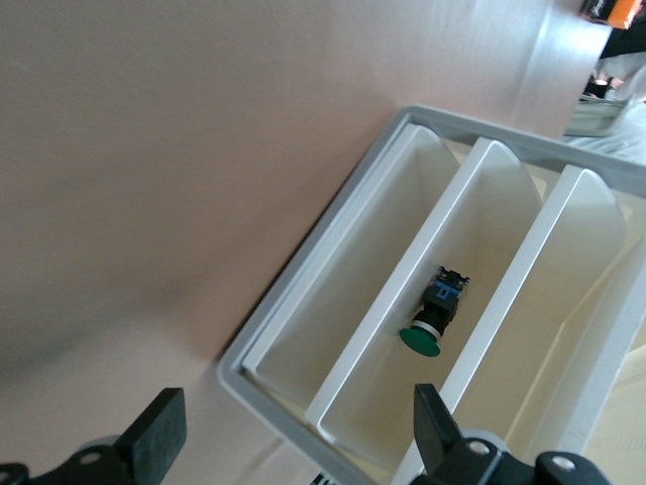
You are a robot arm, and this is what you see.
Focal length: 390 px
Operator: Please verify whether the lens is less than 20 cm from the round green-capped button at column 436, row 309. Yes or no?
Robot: no
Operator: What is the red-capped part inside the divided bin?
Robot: The part in the bin has a green cap, not a red one, and looks like a push button with a black body.
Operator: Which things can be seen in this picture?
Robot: In view are a tabletop, a grey-rimmed bin with white dividers, a push-button part, two black gripper fingers, and a few partly visible background items.
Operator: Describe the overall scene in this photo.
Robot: A container split by white dividers sits on a smooth, pale surface, with a small push-button part lying in one of its compartments. Black gripper fingers reach in from the bottom edge. Some cluttered items are partly visible in the upper right corner.
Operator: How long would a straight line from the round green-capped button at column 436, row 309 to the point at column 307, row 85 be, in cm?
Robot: 22 cm
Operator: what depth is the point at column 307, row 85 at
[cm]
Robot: 25 cm
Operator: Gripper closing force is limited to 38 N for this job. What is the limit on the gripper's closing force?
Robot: The closing force is limited to 38 N.
